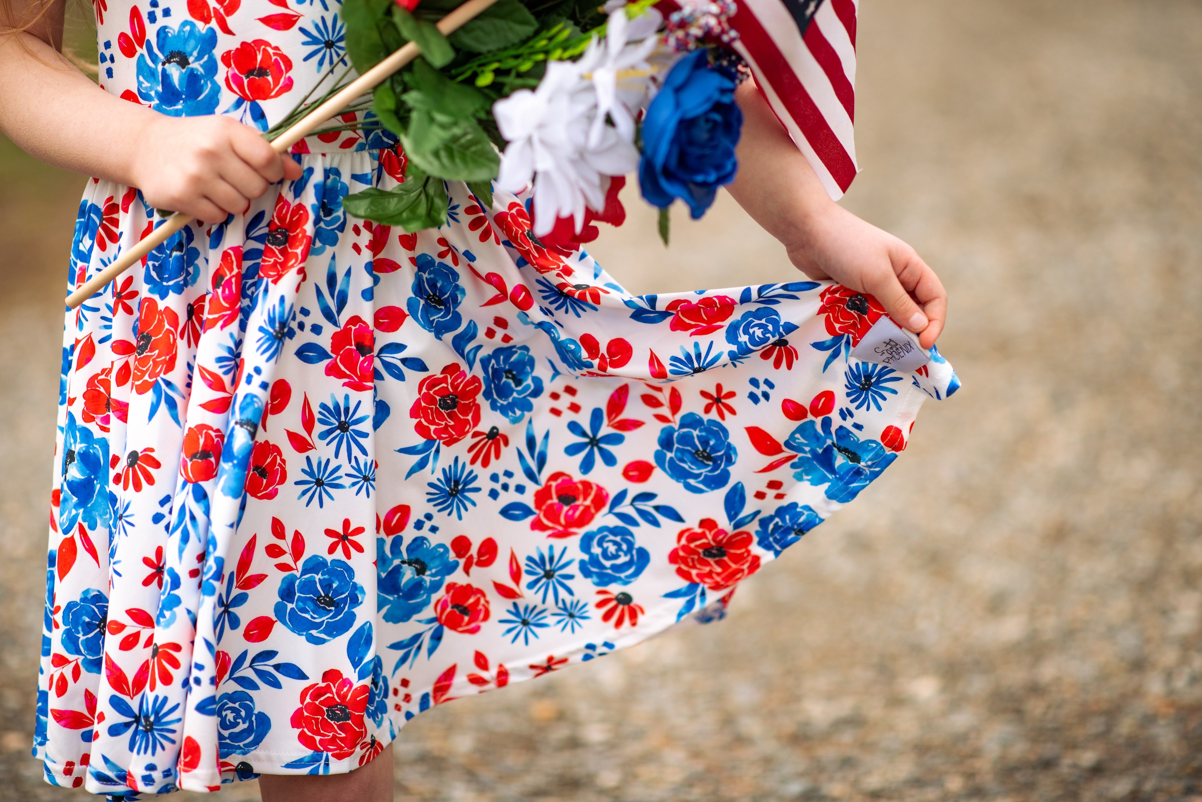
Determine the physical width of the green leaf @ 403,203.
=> 3.3 cm
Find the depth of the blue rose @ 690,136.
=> 54.8 cm
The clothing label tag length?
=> 4.2 cm
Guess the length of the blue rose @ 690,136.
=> 7.2 cm
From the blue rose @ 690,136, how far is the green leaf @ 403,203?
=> 16.0 cm
